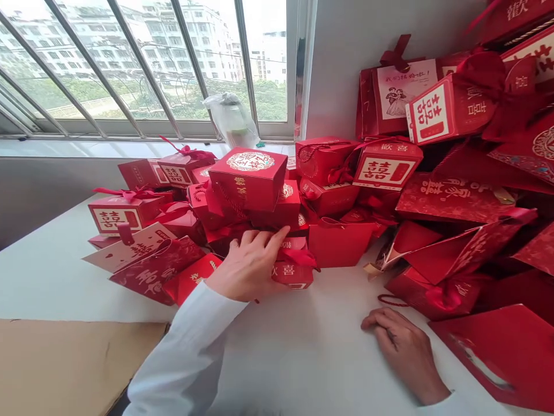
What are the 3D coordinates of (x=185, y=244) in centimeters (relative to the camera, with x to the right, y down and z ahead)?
(-14.7, 7.8, 31.0)

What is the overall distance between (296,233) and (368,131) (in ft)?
1.039

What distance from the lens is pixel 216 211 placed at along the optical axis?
271mm

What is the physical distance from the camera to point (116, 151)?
2.347 ft

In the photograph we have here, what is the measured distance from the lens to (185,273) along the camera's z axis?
0.305m

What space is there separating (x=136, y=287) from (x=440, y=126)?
521 mm

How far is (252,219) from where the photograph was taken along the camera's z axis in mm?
368

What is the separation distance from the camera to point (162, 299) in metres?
0.316

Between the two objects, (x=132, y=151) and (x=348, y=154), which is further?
(x=132, y=151)

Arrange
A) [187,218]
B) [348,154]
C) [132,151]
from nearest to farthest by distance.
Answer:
[348,154]
[187,218]
[132,151]

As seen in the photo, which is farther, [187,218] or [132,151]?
[132,151]

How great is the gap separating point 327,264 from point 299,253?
0.116 meters

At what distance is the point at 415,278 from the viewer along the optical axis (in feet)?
0.910

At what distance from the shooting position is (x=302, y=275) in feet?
0.831

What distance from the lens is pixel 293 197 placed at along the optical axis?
34.1cm

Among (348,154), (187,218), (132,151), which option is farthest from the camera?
(132,151)

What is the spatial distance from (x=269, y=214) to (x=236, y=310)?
202 millimetres

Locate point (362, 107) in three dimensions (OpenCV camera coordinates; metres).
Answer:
(0.170, -0.262, 0.347)

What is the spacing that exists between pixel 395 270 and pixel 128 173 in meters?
0.694

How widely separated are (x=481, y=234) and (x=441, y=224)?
0.217 m

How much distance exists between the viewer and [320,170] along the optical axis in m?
0.333

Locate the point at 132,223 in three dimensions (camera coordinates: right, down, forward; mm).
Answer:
(-289, 41, 394)
